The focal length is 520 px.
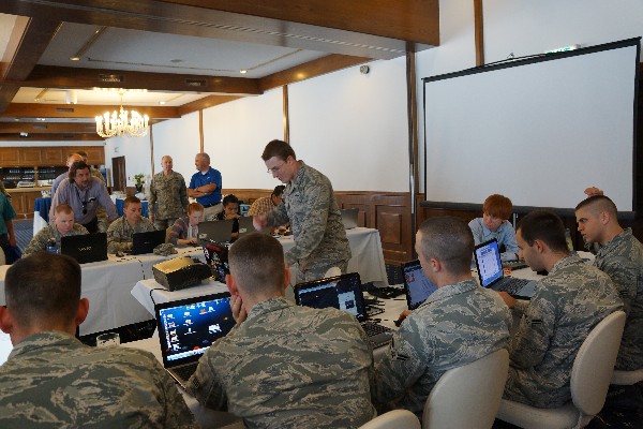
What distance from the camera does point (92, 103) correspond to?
34.7 feet

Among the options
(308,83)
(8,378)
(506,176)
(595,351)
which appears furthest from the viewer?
(308,83)

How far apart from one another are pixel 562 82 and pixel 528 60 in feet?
1.28

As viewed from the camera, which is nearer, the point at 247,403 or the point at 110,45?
the point at 247,403

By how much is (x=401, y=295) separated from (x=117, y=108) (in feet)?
32.9

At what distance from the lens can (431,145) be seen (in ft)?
19.9

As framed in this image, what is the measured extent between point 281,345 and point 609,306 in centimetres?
142

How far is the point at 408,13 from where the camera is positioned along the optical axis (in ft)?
18.2

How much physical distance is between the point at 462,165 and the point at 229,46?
320 centimetres

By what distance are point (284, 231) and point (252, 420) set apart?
13.6 feet

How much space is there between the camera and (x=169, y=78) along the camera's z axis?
8.19 metres

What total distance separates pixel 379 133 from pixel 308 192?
390 cm

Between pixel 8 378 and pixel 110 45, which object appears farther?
pixel 110 45

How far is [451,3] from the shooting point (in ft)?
18.9

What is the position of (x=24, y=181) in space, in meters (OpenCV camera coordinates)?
(-9.55, -1.05, 16.81)

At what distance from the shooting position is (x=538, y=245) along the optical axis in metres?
2.27

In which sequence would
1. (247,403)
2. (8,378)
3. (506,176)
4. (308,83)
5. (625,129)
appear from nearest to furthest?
1. (8,378)
2. (247,403)
3. (625,129)
4. (506,176)
5. (308,83)

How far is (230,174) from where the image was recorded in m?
10.4

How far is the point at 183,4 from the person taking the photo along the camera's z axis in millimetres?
3961

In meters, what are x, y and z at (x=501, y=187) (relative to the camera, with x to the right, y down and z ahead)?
(1.83, -0.28, 5.35)

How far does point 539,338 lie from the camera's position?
2.03m

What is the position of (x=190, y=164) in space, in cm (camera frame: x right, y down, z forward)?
(-295, -112, 1177)

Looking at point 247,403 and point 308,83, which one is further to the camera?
point 308,83
